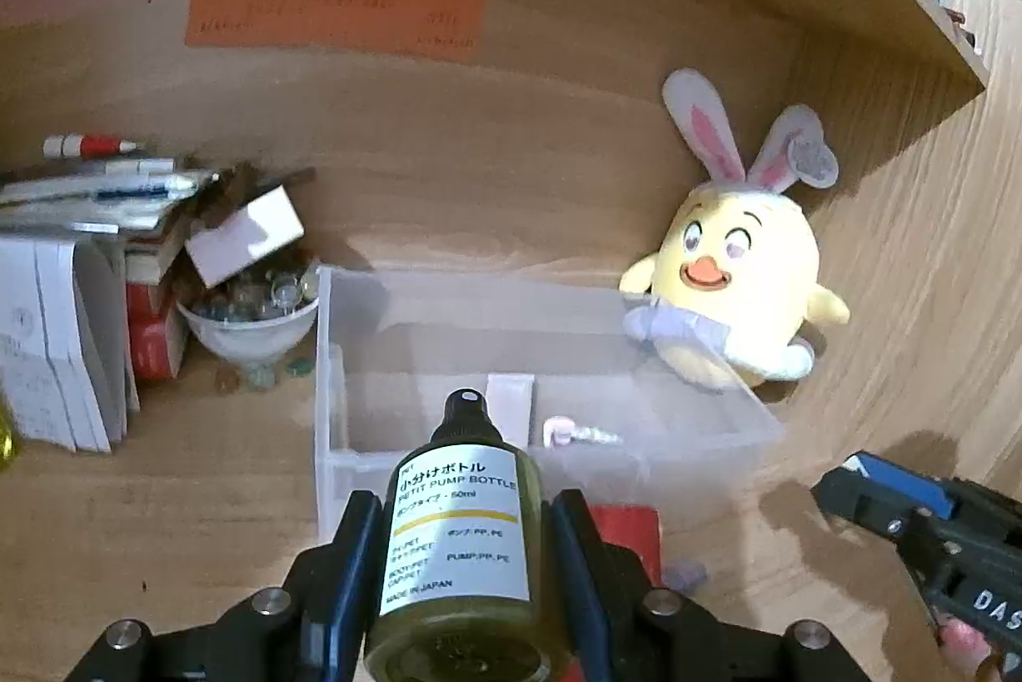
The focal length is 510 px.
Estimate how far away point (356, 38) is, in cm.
29.5
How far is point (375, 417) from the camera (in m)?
0.324
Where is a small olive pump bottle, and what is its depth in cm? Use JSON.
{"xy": [466, 629], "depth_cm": 8.1}
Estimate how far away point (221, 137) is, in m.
0.308
